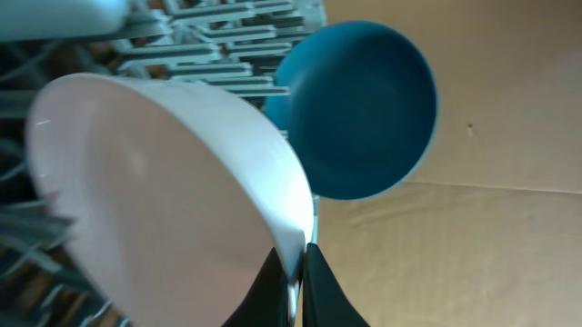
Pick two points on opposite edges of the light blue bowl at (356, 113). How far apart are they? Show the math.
Real size ≈ 19.5 cm
Edges: (313, 33), (400, 179)
Size in pixels = √((400 - 313)² + (179 - 33)²) = 170 px
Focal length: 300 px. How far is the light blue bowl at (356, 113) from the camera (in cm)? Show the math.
Distance = focal length × real size / size in pixels = 300 × 19.5 / 170 = 34.4 cm
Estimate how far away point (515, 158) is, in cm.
54.0
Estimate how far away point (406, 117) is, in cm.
33.0
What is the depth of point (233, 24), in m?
0.353
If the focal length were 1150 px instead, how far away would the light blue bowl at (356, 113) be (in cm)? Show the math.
Distance = focal length × real size / size in pixels = 1150 × 19.5 / 170 = 131.9 cm
